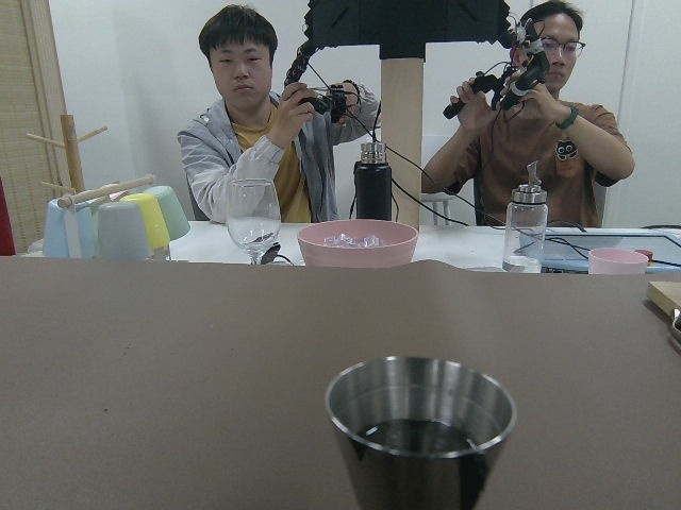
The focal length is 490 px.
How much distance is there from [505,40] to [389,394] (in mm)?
1115

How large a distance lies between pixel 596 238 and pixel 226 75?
0.93 m

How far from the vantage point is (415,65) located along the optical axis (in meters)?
1.08

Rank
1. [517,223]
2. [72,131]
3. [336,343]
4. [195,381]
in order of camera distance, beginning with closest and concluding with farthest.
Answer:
[195,381] → [336,343] → [517,223] → [72,131]

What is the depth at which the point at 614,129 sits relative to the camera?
1374 millimetres

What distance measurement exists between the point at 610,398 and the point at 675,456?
5.7 centimetres

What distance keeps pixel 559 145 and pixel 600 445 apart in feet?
4.22

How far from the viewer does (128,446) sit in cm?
28.4

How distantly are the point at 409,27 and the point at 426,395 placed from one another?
41.80 inches

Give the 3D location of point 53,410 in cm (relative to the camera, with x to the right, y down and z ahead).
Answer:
(-18.7, 9.9, 32.0)

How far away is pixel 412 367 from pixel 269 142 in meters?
1.11

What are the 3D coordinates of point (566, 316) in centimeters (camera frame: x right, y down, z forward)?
(20.6, 5.3, 45.2)

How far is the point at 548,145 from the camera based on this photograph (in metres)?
1.44

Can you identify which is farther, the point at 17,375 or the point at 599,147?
the point at 599,147

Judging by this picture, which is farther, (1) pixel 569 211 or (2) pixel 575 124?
(1) pixel 569 211

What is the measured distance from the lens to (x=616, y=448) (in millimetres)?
276

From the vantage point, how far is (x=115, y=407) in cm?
32.2

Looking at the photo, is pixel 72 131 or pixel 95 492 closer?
pixel 95 492

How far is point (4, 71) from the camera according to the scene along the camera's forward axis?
1575mm

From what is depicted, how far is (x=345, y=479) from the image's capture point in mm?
257

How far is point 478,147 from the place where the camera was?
1532 mm

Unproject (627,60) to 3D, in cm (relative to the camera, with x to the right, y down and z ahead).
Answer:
(124.7, -86.4, 214.7)

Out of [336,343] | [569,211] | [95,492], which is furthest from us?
[569,211]
